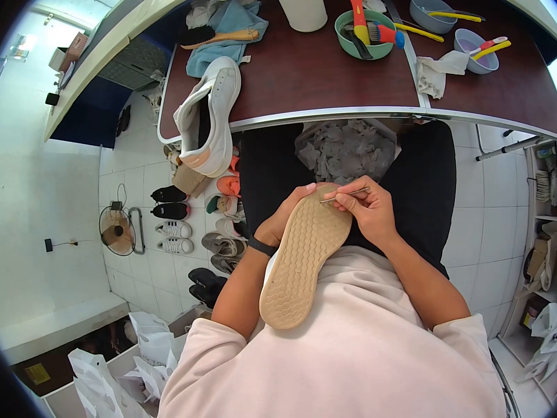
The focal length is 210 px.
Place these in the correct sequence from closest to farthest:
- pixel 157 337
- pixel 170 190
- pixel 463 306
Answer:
pixel 463 306 < pixel 157 337 < pixel 170 190

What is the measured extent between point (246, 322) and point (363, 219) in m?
0.276

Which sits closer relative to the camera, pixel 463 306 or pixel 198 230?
pixel 463 306

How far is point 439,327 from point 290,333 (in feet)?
0.835

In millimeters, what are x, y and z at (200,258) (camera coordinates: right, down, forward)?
(-455, 285, 1157)

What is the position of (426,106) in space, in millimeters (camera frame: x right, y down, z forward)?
(256, -180, 277)

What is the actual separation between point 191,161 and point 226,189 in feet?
2.289

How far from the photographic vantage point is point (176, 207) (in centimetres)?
109.8

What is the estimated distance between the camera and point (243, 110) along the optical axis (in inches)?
14.98

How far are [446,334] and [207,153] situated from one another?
0.492 meters

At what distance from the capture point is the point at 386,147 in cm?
62.9

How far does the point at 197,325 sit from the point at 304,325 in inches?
7.36

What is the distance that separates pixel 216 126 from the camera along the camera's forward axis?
12.57 inches

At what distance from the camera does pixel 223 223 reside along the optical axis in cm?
98.4

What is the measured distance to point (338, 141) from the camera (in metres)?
0.730

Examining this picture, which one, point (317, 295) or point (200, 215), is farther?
point (200, 215)

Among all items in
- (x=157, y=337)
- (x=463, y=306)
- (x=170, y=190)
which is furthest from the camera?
(x=170, y=190)

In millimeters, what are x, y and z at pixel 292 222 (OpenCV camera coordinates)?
(21, 21, 332)

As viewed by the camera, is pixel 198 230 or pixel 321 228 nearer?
pixel 321 228

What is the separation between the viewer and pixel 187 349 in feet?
0.935

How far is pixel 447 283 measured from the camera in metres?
0.263

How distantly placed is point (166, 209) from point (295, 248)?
103.2 centimetres

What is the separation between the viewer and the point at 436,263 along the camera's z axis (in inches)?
12.71
